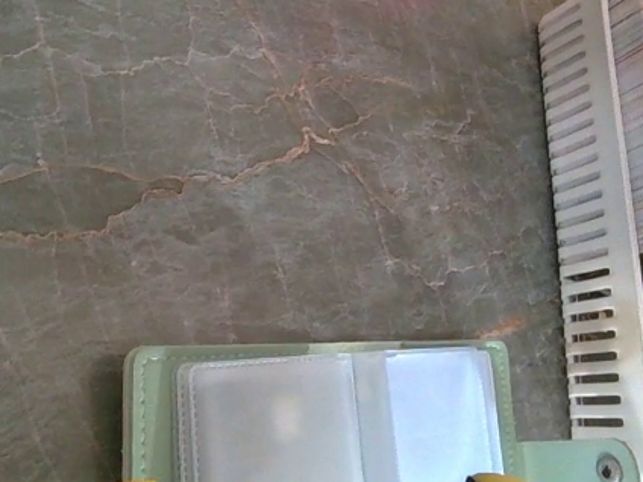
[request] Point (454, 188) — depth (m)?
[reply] approx. 0.254 m
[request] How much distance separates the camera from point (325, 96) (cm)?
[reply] approx. 21.2 cm
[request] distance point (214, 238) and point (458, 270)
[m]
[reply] approx. 0.115 m
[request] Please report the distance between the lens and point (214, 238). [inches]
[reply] approx. 6.5 in
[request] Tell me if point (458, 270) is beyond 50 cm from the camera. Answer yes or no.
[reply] no
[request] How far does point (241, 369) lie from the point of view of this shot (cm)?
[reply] approx. 14.8 cm
